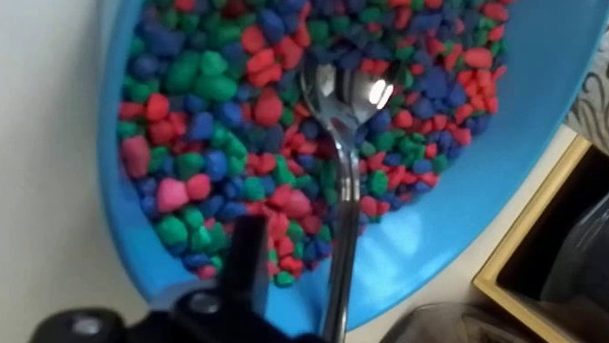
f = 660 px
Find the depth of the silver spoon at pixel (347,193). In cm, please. ~20.2 centimeters
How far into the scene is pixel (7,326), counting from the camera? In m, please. ~0.211 meters
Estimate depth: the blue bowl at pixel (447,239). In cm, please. ~23.7 centimeters
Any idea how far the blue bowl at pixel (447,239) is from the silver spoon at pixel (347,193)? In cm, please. ~5.5 centimeters
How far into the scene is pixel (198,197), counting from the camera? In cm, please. ~17.0 centimeters
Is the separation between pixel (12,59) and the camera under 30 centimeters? yes
